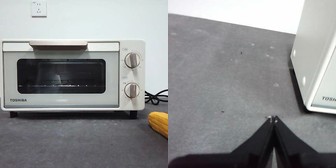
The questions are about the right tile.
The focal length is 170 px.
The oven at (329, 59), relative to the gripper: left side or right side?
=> Right!
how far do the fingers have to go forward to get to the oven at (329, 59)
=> The oven at (329, 59): 12.0 centimeters.
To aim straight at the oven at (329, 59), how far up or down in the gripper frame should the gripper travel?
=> Around 2.9 centimeters up, I think.
